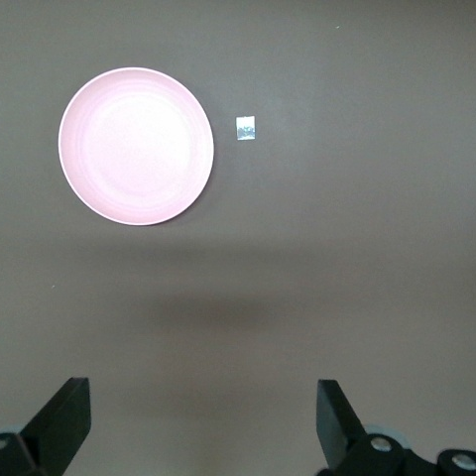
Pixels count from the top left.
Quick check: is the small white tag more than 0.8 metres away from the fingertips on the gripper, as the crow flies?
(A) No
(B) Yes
(A)
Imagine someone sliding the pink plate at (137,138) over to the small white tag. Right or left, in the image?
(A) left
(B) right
(B)
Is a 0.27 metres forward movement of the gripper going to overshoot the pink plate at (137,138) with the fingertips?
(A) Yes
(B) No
(B)
